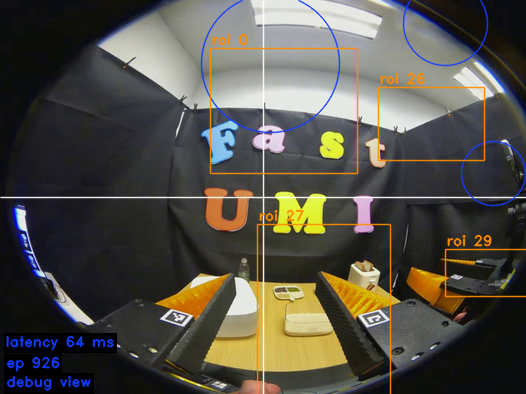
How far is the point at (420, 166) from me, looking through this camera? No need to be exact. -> Roughly 35 inches.
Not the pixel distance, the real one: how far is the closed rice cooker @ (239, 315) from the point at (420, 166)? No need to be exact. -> It comes to 58 inches.
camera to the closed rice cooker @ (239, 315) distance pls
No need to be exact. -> 14 inches or so.
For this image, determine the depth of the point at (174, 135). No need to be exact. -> Around 41 inches.
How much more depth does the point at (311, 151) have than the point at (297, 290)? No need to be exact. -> Depth difference is 13 inches.
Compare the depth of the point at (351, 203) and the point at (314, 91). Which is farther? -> It's the point at (314, 91).
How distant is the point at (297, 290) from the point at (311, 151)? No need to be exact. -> Around 38 inches.
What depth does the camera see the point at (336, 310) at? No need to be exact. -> Somewhere near 3 inches.
